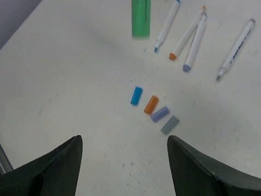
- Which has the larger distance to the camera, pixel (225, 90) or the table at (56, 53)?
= table at (56, 53)
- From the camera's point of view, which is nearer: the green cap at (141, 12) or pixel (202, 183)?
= pixel (202, 183)
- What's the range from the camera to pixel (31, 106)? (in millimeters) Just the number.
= 459
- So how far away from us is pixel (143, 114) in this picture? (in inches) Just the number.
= 14.1
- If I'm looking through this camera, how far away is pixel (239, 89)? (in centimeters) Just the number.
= 31.7
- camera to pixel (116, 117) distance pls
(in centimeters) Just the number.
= 37.5
